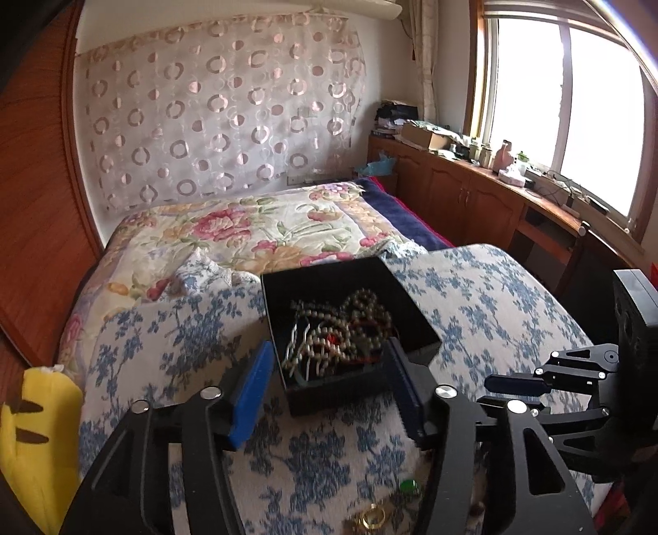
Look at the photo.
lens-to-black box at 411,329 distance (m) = 0.22
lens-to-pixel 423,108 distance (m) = 1.61
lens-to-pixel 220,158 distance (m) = 1.65
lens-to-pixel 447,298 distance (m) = 0.30
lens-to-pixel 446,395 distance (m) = 0.07
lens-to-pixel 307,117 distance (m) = 1.70
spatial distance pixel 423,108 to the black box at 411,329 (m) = 2.13
